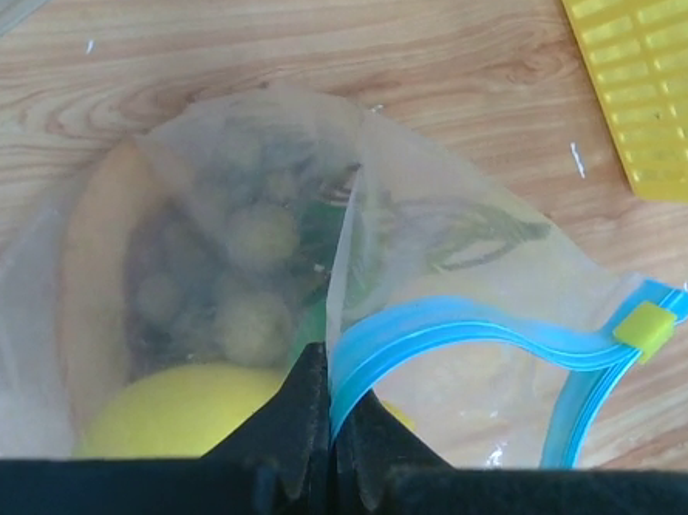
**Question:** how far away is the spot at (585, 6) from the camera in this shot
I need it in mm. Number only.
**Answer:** 392

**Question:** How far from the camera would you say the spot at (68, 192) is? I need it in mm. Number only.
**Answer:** 316

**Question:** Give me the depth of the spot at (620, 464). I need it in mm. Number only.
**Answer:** 452

